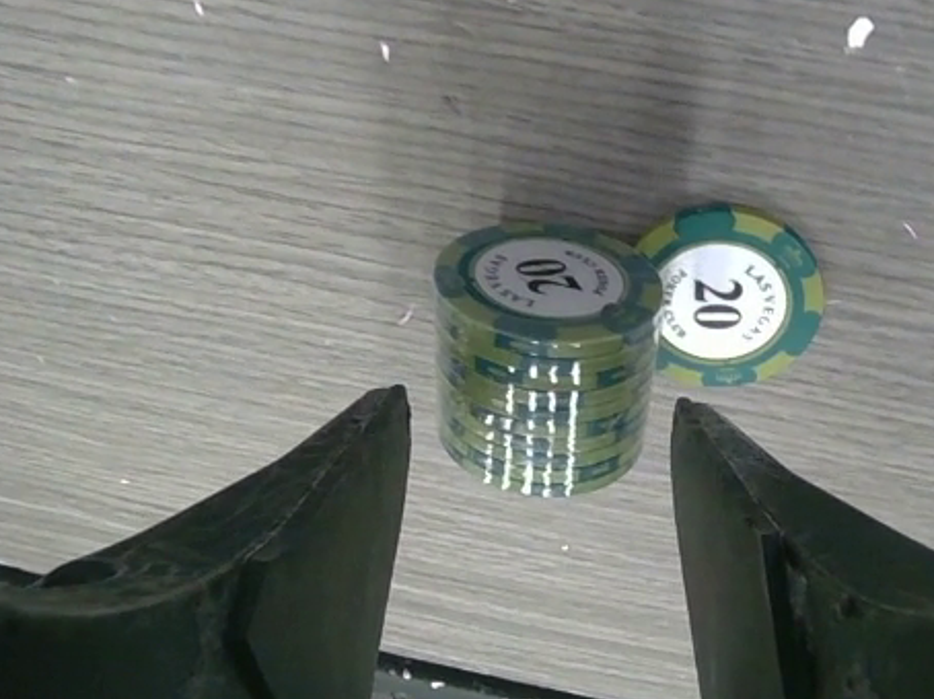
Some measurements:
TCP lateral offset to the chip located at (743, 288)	0.039 metres right.
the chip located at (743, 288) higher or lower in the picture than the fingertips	Higher.
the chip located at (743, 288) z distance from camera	0.167 metres.
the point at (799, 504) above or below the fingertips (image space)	Below.
